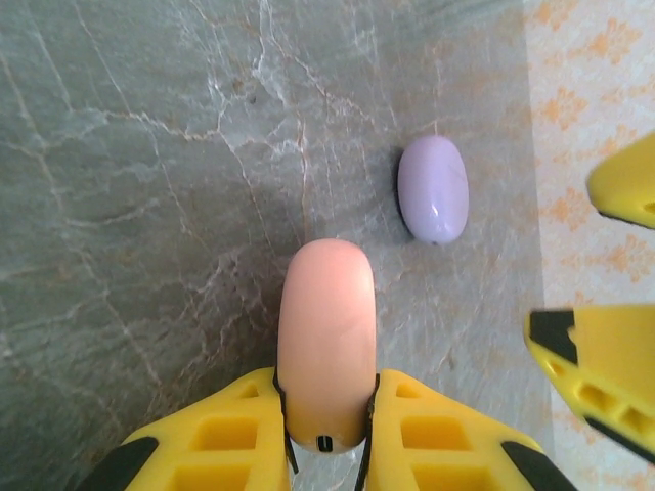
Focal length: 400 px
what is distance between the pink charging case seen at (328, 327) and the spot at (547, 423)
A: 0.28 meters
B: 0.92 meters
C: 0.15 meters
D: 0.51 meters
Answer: D
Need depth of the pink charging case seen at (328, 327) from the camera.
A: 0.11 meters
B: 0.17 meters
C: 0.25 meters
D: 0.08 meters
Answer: D
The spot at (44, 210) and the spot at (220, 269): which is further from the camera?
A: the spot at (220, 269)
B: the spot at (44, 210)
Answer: A
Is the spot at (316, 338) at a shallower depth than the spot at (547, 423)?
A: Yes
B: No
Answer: A
